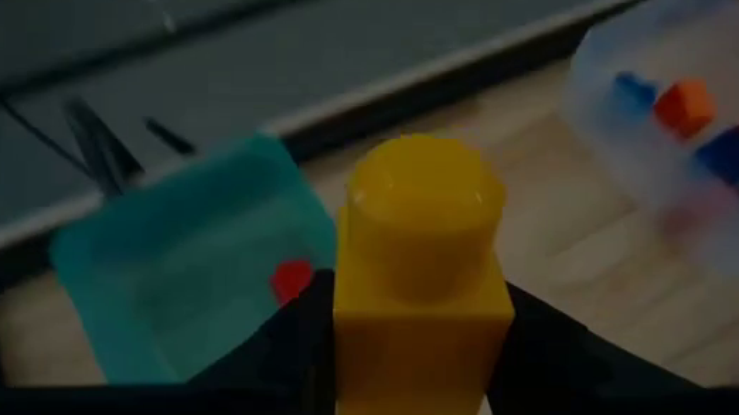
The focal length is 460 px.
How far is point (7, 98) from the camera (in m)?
1.310
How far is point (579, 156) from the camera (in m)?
0.332
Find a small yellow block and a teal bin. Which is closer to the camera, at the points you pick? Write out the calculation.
Small yellow block: pixel (422, 276), depth: about 7.4 cm
Teal bin: pixel (184, 276), depth: about 28.7 cm
Depths: 7.4 < 28.7
Answer: small yellow block
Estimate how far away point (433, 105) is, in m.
0.334
